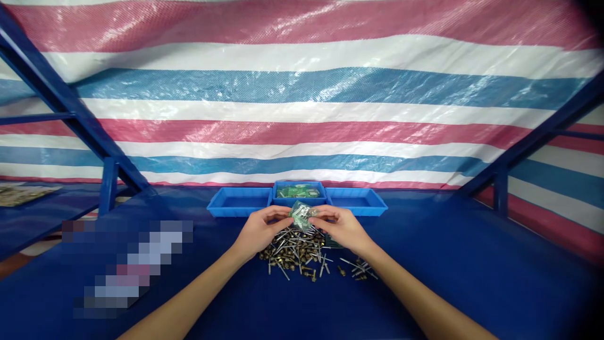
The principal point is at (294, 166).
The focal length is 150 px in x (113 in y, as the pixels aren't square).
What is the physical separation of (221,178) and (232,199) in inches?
3.82

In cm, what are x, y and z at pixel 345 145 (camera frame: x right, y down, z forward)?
(14.6, -7.9, 41.4)

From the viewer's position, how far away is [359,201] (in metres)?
0.458

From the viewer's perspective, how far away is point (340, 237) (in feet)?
0.819

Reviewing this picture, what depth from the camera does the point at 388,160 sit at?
44.9 centimetres

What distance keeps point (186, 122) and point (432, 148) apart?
68.5 cm

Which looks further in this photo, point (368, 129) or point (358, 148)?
point (358, 148)

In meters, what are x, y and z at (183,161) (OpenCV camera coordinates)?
(-0.322, -0.022, 0.421)

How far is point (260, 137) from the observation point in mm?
352

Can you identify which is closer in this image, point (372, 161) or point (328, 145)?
point (328, 145)

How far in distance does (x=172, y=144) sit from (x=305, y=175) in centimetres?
40.2

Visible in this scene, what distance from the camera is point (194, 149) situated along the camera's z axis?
0.392 meters

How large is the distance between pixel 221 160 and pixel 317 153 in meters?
0.273

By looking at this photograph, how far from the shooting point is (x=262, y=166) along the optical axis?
41.9 centimetres

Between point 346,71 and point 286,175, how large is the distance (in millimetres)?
376

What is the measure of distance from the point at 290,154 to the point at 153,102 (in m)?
0.347

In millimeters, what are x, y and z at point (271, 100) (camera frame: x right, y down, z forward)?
(-50, -192, 320)

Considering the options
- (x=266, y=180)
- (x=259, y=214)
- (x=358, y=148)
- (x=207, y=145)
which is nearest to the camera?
(x=259, y=214)

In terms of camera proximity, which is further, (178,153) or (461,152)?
(461,152)

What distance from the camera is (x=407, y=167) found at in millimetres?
476

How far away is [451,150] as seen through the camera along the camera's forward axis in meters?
0.454

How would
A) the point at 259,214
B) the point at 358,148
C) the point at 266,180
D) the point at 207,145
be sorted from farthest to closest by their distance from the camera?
the point at 266,180
the point at 358,148
the point at 207,145
the point at 259,214

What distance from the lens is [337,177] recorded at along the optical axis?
50.0 cm
